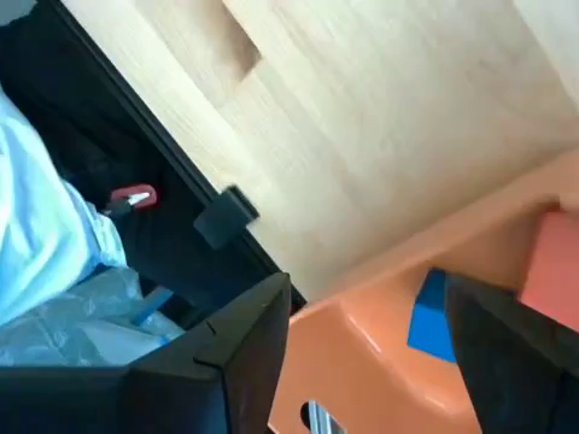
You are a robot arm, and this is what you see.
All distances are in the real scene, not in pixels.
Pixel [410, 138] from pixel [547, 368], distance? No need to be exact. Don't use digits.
twelve centimetres
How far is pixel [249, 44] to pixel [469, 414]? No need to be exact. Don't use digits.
twenty-four centimetres
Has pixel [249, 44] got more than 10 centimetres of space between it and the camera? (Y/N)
Y
